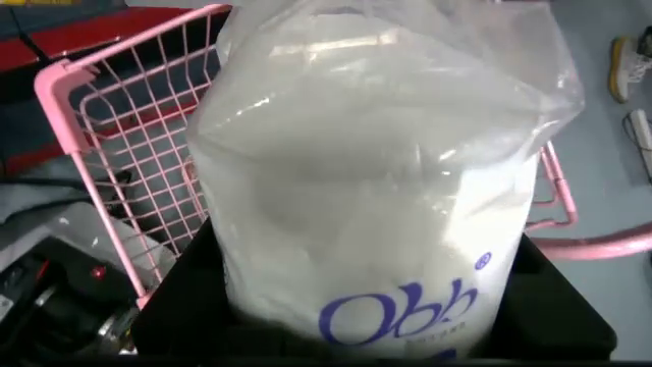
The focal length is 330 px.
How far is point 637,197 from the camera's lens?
1434 millimetres

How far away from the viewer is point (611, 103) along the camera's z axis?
4.496ft

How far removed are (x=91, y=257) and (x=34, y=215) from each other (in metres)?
0.149

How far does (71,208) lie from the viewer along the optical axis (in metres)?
0.739

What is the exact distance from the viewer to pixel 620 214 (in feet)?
4.645

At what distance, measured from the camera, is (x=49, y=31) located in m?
0.527

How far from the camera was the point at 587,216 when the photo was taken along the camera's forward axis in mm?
1373

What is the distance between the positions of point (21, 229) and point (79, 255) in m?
0.122

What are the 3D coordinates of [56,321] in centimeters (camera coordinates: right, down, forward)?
(-60.7, 31.4, 76.2)

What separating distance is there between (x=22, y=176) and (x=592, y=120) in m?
1.900

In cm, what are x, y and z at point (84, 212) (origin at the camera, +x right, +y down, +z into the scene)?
(-53.3, 6.5, 74.5)

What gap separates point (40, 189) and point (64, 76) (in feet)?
2.144

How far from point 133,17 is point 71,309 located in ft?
2.154

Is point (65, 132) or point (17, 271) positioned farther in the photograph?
point (17, 271)

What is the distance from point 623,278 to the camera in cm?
132.2

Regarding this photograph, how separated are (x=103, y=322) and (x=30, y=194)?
1.145 feet

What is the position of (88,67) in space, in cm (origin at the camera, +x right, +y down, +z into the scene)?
(-23.1, -11.3, 32.9)

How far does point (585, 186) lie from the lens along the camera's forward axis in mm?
1366

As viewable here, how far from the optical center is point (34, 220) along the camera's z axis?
73.1 centimetres
